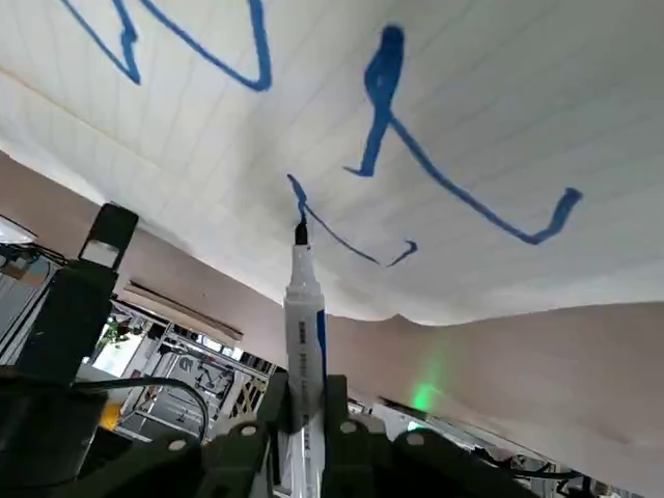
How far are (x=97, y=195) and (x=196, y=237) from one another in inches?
2.76

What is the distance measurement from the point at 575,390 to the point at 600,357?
72 millimetres

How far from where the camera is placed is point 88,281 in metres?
0.21

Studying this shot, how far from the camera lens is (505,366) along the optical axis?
0.781 feet

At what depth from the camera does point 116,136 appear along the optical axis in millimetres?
139

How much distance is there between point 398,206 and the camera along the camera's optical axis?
0.360ft

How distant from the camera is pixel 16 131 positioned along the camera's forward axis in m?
0.18

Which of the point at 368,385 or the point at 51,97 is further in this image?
the point at 368,385

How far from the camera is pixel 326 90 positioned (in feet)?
0.26

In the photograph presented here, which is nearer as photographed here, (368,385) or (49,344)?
(49,344)

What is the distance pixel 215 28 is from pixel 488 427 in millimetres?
618

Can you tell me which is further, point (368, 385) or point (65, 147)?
point (368, 385)

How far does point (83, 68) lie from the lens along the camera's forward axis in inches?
4.19

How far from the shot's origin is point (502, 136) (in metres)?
0.07

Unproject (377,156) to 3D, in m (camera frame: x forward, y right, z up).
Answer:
(0.094, 0.010, 0.022)

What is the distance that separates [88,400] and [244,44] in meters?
0.26

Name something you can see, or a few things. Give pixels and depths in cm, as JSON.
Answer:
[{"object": "marker", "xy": [305, 310], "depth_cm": 13.2}, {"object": "thin blue stroke", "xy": [340, 241], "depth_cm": 14.5}]

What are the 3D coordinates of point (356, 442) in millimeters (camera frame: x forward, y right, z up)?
(101, 6, -48)
